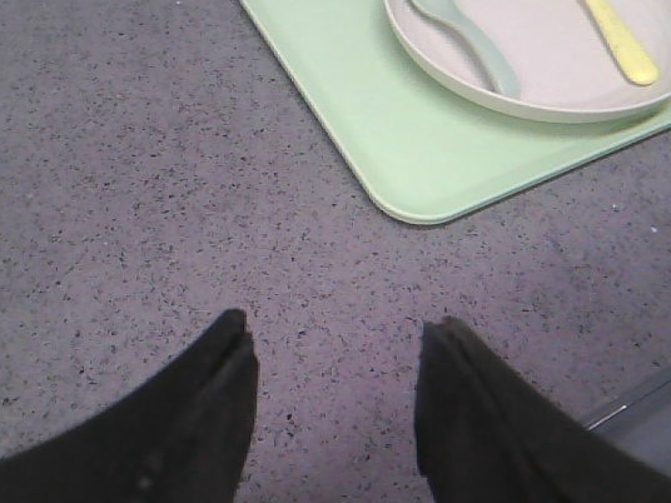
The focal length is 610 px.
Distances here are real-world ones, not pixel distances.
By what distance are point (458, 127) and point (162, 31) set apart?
0.220 m

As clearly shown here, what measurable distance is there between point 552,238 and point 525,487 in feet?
0.949

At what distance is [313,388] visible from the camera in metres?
0.295

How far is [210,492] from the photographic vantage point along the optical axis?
0.299 ft

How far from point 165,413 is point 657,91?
408 millimetres

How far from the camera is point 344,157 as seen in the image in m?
0.362

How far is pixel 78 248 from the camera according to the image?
333 millimetres

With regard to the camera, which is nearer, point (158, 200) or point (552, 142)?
point (158, 200)

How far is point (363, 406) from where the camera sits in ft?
0.953

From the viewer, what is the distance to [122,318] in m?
0.311

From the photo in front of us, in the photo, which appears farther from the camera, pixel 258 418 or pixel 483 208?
pixel 483 208

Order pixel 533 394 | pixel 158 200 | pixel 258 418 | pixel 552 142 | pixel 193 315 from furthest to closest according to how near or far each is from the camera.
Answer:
pixel 552 142 > pixel 158 200 > pixel 193 315 > pixel 258 418 > pixel 533 394

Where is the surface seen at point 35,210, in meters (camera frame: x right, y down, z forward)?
(-0.165, -0.023, 0.345)

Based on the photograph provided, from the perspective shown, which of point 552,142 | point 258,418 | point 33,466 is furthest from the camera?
point 552,142

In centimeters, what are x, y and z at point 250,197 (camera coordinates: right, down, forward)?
(-4.9, -3.2, 35.4)

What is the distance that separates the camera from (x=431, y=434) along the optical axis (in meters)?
0.114

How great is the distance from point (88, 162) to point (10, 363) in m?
0.125

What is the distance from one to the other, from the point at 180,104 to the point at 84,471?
0.353 m

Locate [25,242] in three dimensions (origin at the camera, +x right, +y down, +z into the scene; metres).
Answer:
(-0.165, -0.005, 0.334)

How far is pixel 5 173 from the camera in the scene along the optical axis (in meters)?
0.359

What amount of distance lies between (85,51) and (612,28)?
1.224ft

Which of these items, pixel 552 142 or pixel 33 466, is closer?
pixel 33 466

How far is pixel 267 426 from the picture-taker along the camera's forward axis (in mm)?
285
